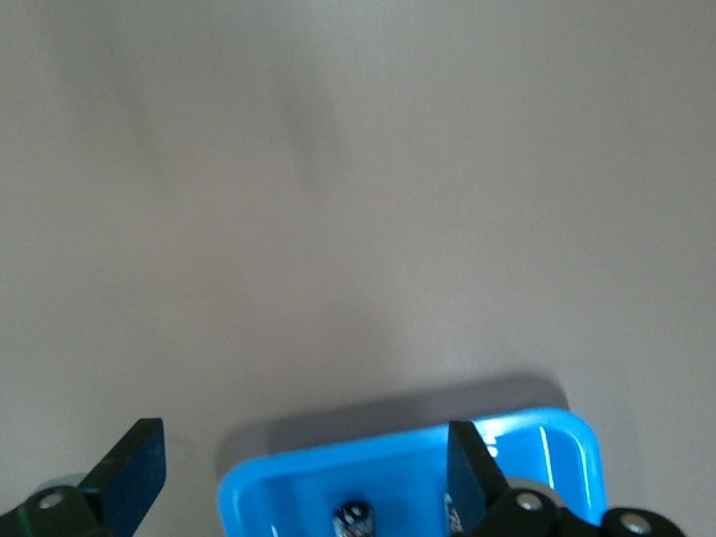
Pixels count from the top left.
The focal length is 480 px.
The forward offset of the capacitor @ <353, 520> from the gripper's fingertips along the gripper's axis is 16.6 cm.
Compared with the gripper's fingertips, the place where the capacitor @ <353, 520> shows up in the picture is lower.
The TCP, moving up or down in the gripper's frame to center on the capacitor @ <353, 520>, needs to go 13.6 cm down.
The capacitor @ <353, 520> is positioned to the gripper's right.
